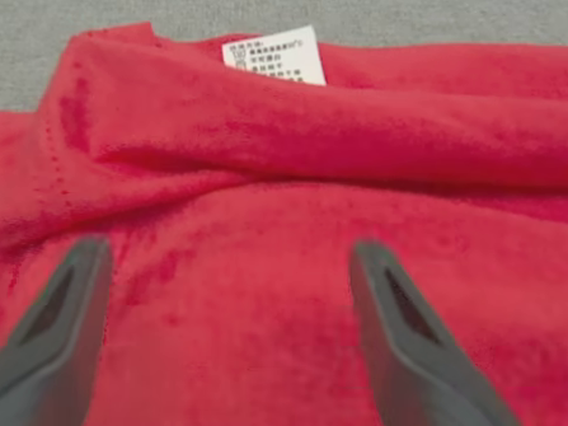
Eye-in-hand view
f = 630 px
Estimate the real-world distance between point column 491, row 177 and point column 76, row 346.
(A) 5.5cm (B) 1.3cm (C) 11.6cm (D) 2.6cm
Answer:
C
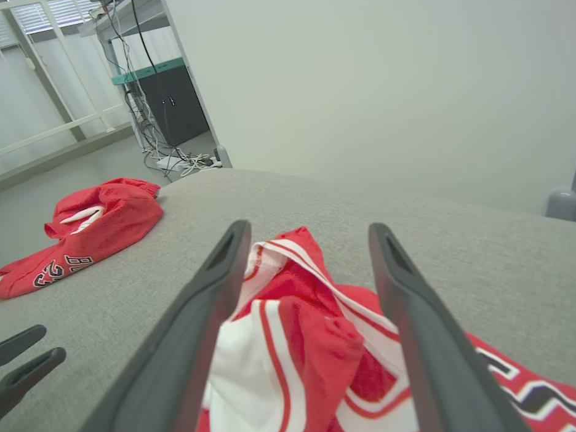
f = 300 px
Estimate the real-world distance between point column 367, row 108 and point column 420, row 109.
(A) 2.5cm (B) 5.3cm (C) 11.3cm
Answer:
C
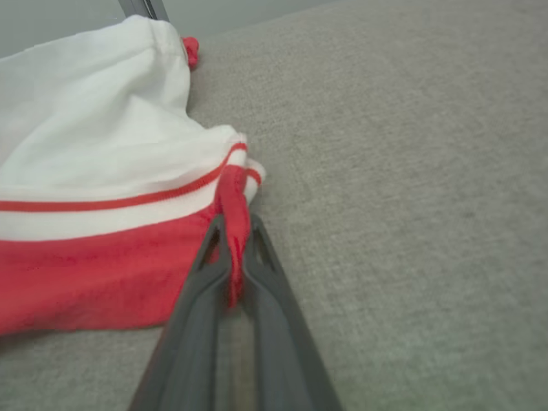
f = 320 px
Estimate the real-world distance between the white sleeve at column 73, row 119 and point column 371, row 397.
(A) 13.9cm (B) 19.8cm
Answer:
A
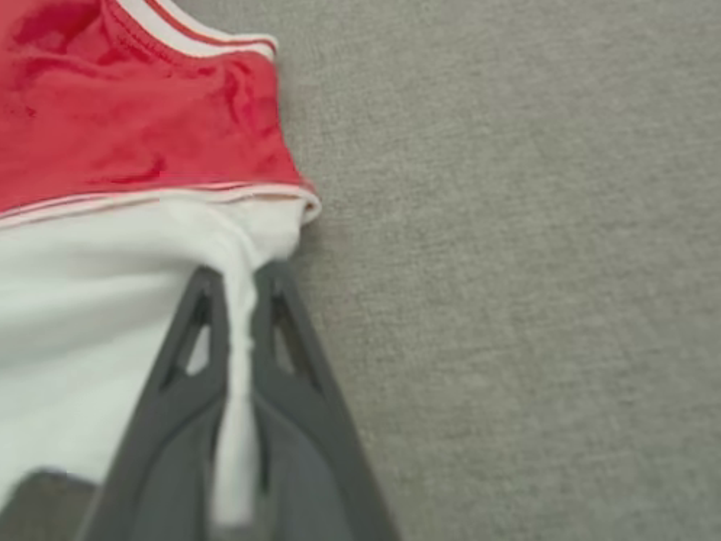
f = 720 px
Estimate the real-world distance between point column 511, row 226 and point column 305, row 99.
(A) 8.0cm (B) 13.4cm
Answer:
A
